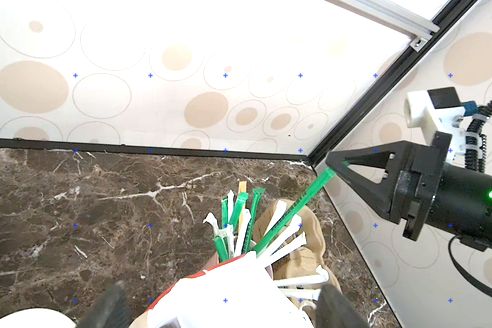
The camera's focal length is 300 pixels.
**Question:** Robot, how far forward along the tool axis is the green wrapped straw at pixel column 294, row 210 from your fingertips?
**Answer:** approximately 266 mm

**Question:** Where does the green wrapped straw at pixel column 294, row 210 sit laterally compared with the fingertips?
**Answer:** right: 104 mm

